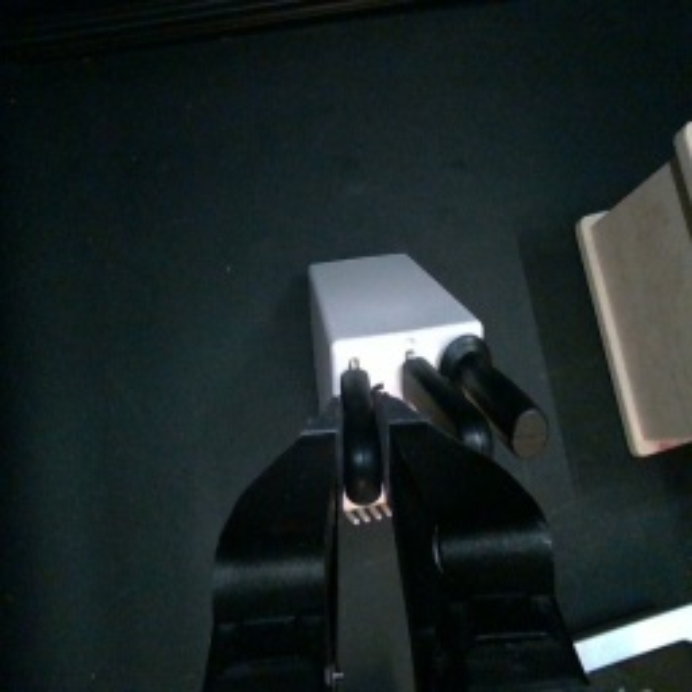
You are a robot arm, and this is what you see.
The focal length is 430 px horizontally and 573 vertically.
[request] what is distance of point x=82, y=95 to the camera
[reply] Looks like 326 mm.
[request] what is distance of point x=301, y=325 to the camera
[reply] Looks like 309 mm.
[request] what is distance of point x=168, y=101 to the camera
[reply] Looks like 329 mm.
[request] what is distance of point x=596, y=177 to the camera
[reply] Looks like 347 mm.
[request] what is distance of point x=339, y=209 to the camera
[reply] Looks like 325 mm.
[request] what is distance of point x=150, y=212 to the camera
[reply] Looks like 315 mm.
